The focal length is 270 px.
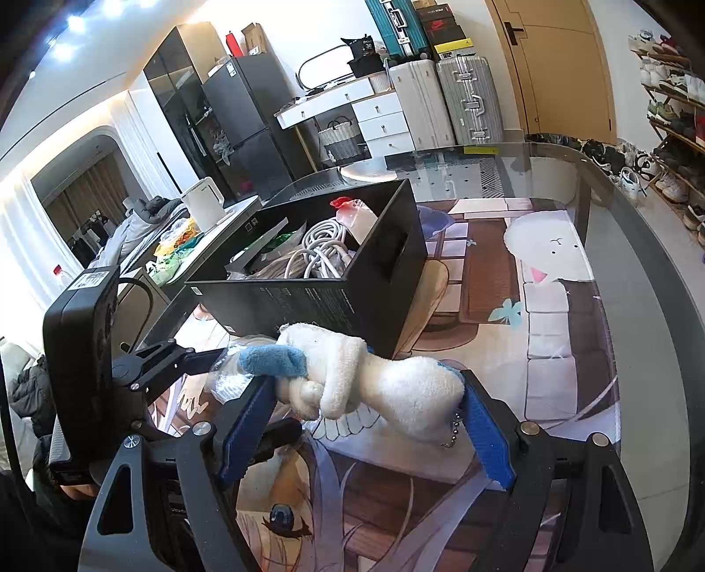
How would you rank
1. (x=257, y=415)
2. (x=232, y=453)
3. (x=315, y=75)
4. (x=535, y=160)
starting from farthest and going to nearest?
(x=315, y=75) > (x=535, y=160) > (x=257, y=415) > (x=232, y=453)

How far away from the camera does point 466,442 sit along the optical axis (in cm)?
11.9

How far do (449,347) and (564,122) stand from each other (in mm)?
2451

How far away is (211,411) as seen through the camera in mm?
185

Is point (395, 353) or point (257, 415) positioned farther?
point (395, 353)

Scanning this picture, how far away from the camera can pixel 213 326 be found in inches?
10.70

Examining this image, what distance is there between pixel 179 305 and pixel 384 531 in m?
0.422

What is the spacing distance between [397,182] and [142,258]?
1.826 meters

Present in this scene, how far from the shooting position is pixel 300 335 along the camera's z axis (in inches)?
4.32

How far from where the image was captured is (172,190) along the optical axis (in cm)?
253.4

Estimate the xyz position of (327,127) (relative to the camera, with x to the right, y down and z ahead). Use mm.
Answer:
(-336, -1549, 1980)

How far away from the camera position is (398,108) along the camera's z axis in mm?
1474

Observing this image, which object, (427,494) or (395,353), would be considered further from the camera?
(395,353)

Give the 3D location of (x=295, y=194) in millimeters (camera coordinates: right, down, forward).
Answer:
(-167, -262, 587)

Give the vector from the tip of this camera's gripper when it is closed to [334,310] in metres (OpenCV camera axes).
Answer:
(-0.017, -0.034, 0.012)

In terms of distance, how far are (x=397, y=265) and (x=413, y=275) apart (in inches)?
1.36

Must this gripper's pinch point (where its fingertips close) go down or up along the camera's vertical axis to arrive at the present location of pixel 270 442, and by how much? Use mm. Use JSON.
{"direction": "down", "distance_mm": 43}

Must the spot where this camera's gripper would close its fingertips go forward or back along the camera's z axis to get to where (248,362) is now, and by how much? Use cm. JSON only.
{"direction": "back", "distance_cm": 3.3}

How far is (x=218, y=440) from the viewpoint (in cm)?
6.3

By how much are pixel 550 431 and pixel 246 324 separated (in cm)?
22.3

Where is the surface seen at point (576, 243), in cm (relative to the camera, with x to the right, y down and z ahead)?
(18.8, -5.6, 18.4)

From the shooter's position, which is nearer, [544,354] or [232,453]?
[232,453]

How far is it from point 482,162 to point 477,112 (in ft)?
4.658

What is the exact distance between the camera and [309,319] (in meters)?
0.159

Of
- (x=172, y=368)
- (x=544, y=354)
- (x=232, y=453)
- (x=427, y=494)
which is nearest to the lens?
(x=232, y=453)

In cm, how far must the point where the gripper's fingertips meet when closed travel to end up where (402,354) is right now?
4.8

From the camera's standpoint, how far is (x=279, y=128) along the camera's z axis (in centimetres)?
185.0
